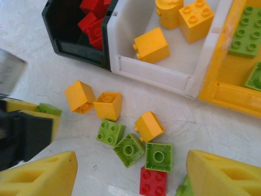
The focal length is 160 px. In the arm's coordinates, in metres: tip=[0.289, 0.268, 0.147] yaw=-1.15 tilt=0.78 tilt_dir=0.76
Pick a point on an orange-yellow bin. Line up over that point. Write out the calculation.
Orange-yellow bin: at (232, 96)
Spot straight below the gripper: (159, 150)
Error right in the image ≈ 0.082 m
Error up in the image ≈ 0.053 m
Image right, in the arm's axes = (cos(yaw), sin(yaw)) = (cos(-1.15), sin(-1.15)) = (0.408, -0.913)
Image up, in the arm's axes = (-sin(yaw), cos(yaw)) = (0.913, 0.408)
Move = error right × image right + error up × image up = 0.082 × (0.408, -0.913) + 0.053 × (0.913, 0.408) = (0.082, -0.053) m
New position = tip + move = (0.289, 0.268) + (0.082, -0.053) = (0.371, 0.215) m
Length of the move = √(0.082² + (-0.053)²) = 0.098 m
Lined up before moving (within 0.02 m)? 0.098 ≥ 0.02, so no
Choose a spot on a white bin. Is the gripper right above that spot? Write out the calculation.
White bin: at (155, 71)
Spot straight below the gripper: (159, 150)
Error right in the image ≈ 0.004 m
Error up in the image ≈ 0.092 m
Image right, in the arm's axes = (cos(yaw), sin(yaw)) = (cos(-1.15), sin(-1.15)) = (0.408, -0.913)
Image up, in the arm's axes = (-sin(yaw), cos(yaw)) = (0.913, 0.408)
Move = error right × image right + error up × image up = 0.004 × (0.408, -0.913) + 0.092 × (0.913, 0.408) = (0.086, 0.034) m
New position = tip + move = (0.289, 0.268) + (0.086, 0.034) = (0.375, 0.302) m
Length of the move = √(0.086² + 0.034²) = 0.092 m
Lined up (within 0.02 m)? 0.092 ≥ 0.02, so no
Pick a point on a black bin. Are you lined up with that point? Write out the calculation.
Black bin: at (78, 49)
Spot straight below the gripper: (159, 150)
Error right in the image ≈ -0.113 m
Error up in the image ≈ 0.149 m
Image right, in the arm's axes = (cos(yaw), sin(yaw)) = (cos(-1.15), sin(-1.15)) = (0.408, -0.913)
Image up, in the arm's axes = (-sin(yaw), cos(yaw)) = (0.913, 0.408)
Move = error right × image right + error up × image up = -0.113 × (0.408, -0.913) + 0.149 × (0.913, 0.408) = (0.090, 0.164) m
New position = tip + move = (0.289, 0.268) + (0.090, 0.164) = (0.379, 0.432) m
Length of the move = √(0.090² + 0.164²) = 0.187 m
Lined up (within 0.02 m)? 0.187 ≥ 0.02, so no
